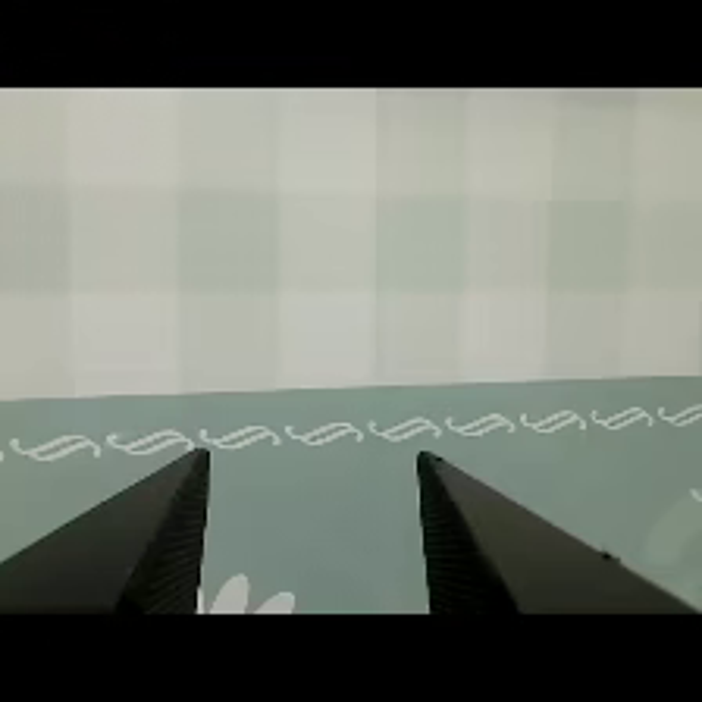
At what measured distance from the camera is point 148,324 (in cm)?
28.7

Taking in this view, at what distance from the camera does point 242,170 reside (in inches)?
11.39

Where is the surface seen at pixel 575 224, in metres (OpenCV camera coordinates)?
(0.107, -0.060, 0.325)

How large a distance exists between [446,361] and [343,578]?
101mm

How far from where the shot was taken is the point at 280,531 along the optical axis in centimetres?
30.9

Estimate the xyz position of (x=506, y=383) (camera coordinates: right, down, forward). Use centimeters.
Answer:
(7.7, 0.9, 32.6)

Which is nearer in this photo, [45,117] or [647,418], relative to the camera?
[45,117]

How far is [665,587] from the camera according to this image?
0.359 m

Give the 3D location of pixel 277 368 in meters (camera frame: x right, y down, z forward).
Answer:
(-0.020, 0.002, 0.301)

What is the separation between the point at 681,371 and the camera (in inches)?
13.64

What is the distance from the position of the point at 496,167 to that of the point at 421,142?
35 mm

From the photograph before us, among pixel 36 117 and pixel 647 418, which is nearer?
pixel 36 117

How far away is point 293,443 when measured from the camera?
0.306 metres

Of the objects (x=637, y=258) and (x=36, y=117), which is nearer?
(x=36, y=117)

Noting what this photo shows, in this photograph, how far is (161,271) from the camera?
28.6 cm

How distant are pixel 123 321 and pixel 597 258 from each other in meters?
0.202

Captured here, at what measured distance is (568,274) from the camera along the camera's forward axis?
1.074 feet

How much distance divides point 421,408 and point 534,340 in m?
0.059

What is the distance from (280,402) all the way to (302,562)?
6.8cm

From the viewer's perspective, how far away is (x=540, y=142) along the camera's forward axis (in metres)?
0.317

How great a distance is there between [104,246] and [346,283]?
9.4cm
